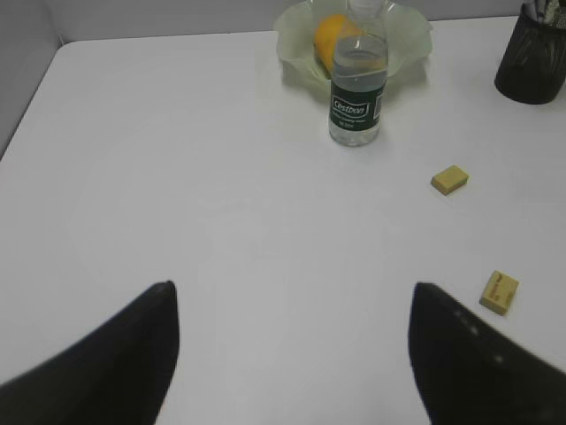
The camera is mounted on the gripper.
To line the hand up with the bottle at (360, 50), how far left or right, and how far up or down in m? Just the number. Positive means right and up. Answer: (0.071, 0.052)
Should the jaws be shifted right to match up with the yellow eraser at (498, 294)? Answer: Yes.
Project the fingertip-to-yellow eraser at (498, 294) vector onto the approach axis: how long is it in m? Just the number. Answer: 0.211
What is the distance between the camera and the bottle at (360, 50) in m? Just the number. Answer: 0.427
